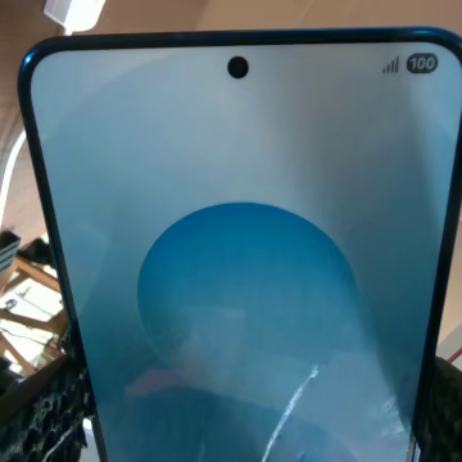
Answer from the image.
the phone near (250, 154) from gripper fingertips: 0.05 m
